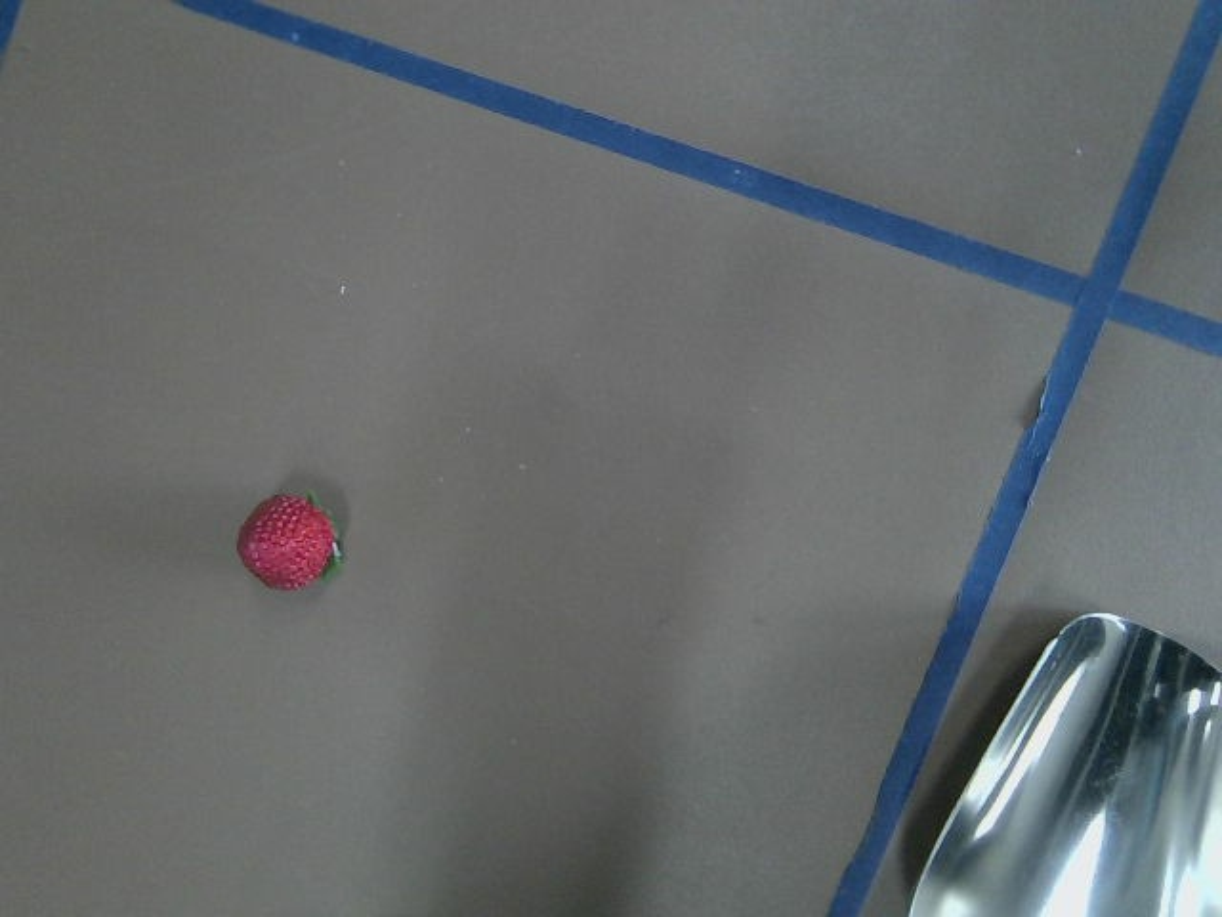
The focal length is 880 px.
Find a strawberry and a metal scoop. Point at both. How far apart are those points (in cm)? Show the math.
Strawberry: at (287, 543), depth ≈ 29.4 cm
Metal scoop: at (1070, 784), depth ≈ 27.7 cm
Offset across the image ≈ 26.3 cm
Depth offset = 29.4 - 27.7 = 1.7 cm
Total distance = √(offset across the image² + depth offset²) = √(26.3² + 1.7²) = 26.4 cm
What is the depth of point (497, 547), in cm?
30.9
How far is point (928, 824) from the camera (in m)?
0.295
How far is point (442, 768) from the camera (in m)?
0.315
